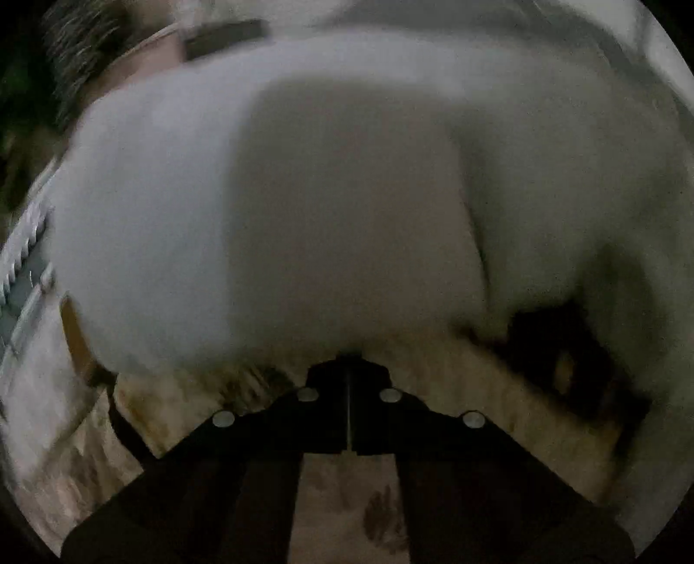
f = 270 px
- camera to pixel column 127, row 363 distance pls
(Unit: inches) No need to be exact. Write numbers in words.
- five inches
